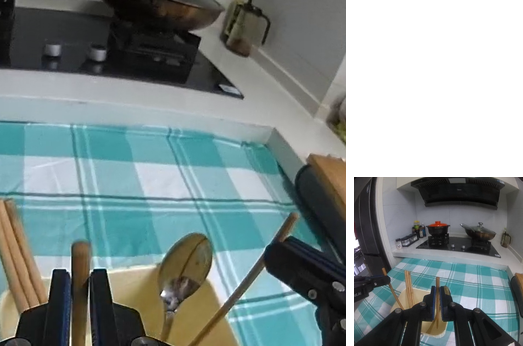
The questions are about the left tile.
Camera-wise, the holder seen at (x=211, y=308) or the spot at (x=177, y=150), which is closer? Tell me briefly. The nearer one is the holder seen at (x=211, y=308).
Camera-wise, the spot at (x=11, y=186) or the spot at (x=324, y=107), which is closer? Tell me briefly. The nearer one is the spot at (x=11, y=186).
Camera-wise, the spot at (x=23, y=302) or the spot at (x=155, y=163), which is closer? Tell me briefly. The nearer one is the spot at (x=23, y=302).
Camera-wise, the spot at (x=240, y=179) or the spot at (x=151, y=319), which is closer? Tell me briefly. The nearer one is the spot at (x=151, y=319).
